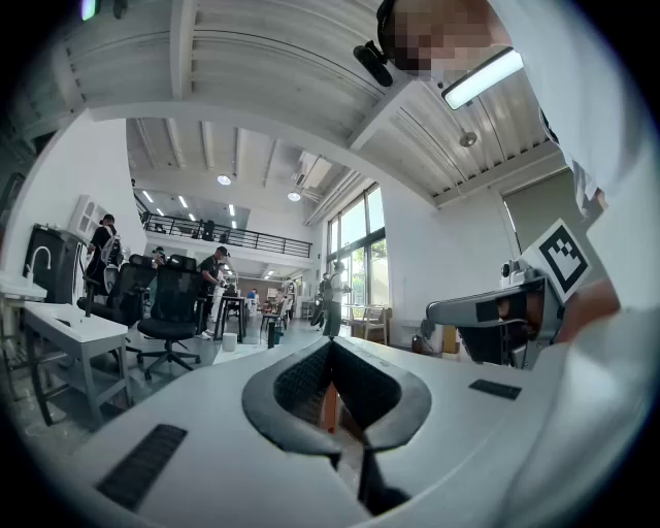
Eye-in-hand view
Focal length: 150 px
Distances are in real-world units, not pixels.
Any idea how far the point at 409,201 is from the point at 447,211?
around 97 cm
Any idea how far the point at 258,332 is from the point at 299,245?
around 508 cm
Any idea how far the point at 342,155 is from the point at 213,167?
around 770 cm
What distance is the point at 213,167 from the camera at?
around 567 cm
